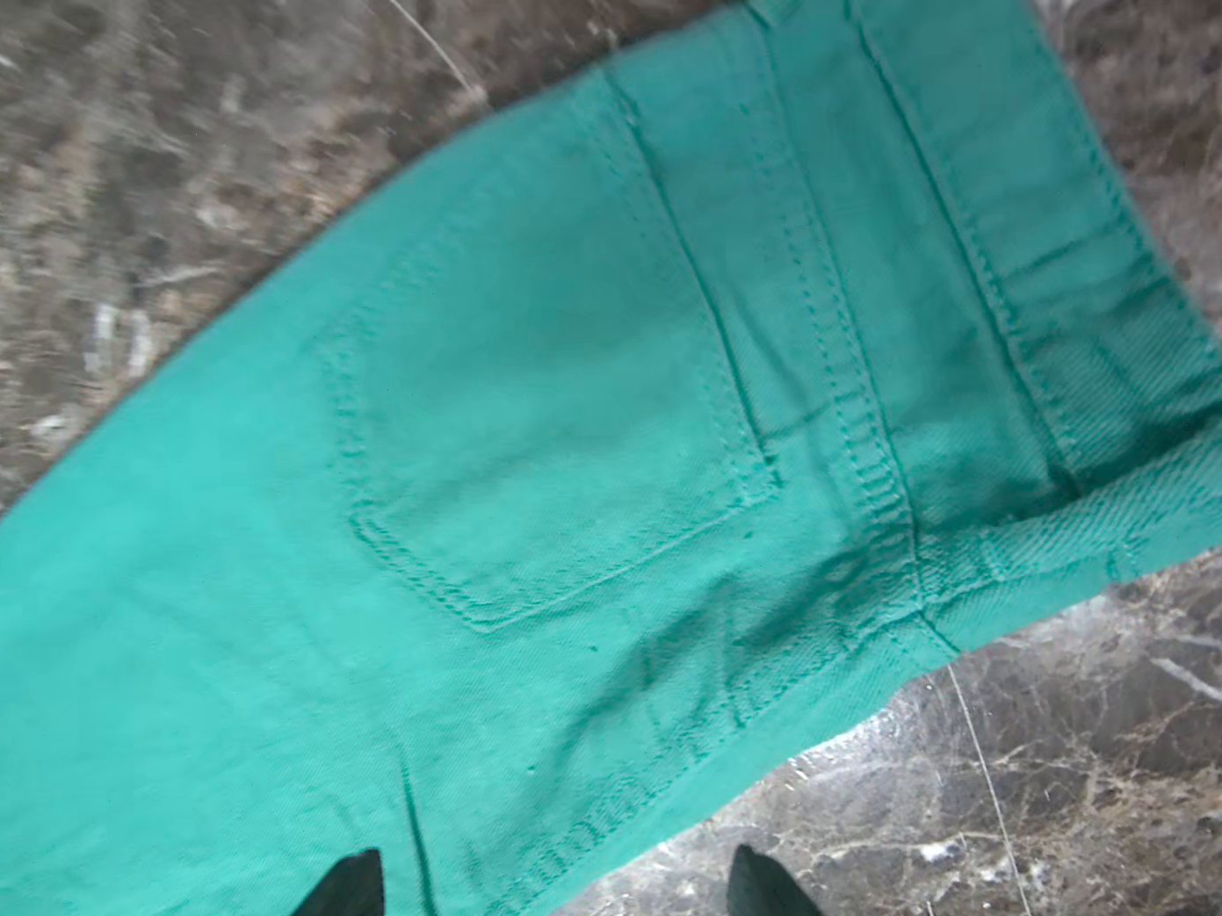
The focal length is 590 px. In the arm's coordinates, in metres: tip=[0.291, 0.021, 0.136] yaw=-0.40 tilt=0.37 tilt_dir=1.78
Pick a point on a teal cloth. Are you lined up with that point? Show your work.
Teal cloth: pixel (752, 382)
Going straight down, the gripper lands at: (626, 630)
Offset right in the picture: about 0.039 m
Offset up in the picture: about 0.080 m
Picture right, in the arm's axes = (cos(yaw), sin(yaw)) = (cos(-0.40), sin(-0.40)) = (0.921, -0.389)
Picture up, in the arm's axes = (-sin(yaw), cos(yaw)) = (0.389, 0.921)
Move = offset right * picture right + offset up * picture up = 0.039 * (0.921, -0.389) + 0.080 * (0.389, 0.921) = (0.067, 0.059) m
Target = tip + move = (0.291, 0.021) + (0.067, 0.059) = (0.358, 0.080) m
Distance to move = sqrt(0.067^2 + 0.059^2) = 0.089 m
Lined up (within 0.02 m)? 0.089 >= 0.02, so no
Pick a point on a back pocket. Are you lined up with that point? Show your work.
Back pocket: pixel (547, 441)
Going straight down, the gripper lands at: (626, 630)
Offset right in the picture: about -0.030 m
Offset up in the picture: about 0.062 m
Picture right, in the arm's axes = (cos(yaw), sin(yaw)) = (cos(-0.40), sin(-0.40)) = (0.921, -0.389)
Picture up, in the arm's axes = (-sin(yaw), cos(yaw)) = (0.389, 0.921)
Move = offset right * picture right + offset up * picture up = -0.030 * (0.921, -0.389) + 0.062 * (0.389, 0.921) = (-0.004, 0.069) m
Target = tip + move = (0.291, 0.021) + (-0.004, 0.069) = (0.287, 0.090) m
Distance to move = sqrt((-0.004)^2 + 0.069^2) = 0.069 m
Lined up (within 0.02 m)? 0.069 >= 0.02, so no
